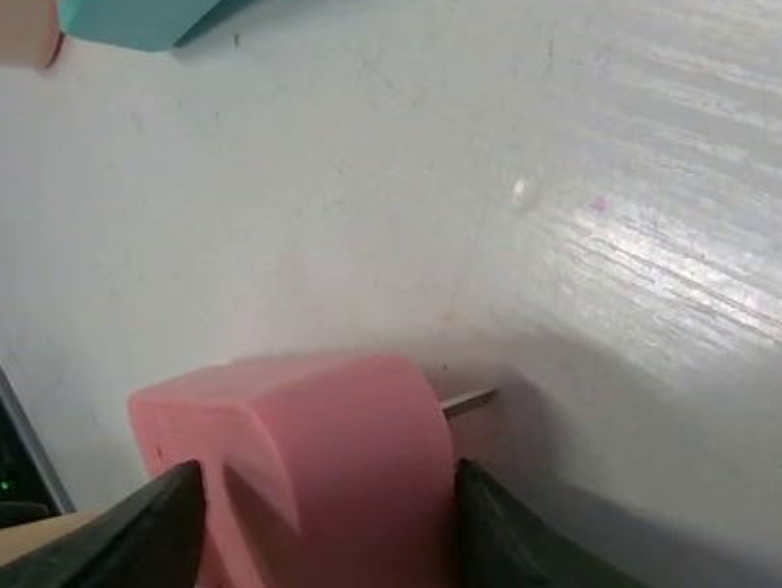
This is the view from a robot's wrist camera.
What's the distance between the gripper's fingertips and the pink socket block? 2.5 cm
